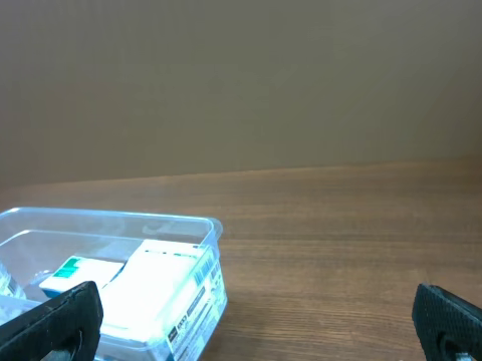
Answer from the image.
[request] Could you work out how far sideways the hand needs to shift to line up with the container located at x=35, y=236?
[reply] Left: 0.297 m.
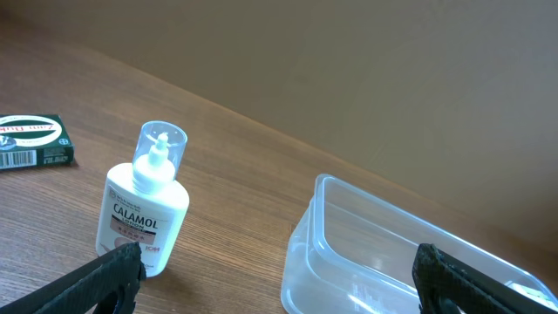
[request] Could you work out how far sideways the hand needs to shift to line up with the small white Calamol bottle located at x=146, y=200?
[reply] Left: 0.092 m.
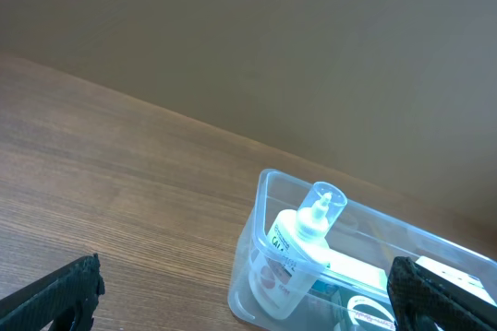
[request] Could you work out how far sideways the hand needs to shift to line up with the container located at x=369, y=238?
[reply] Right: 0.150 m.
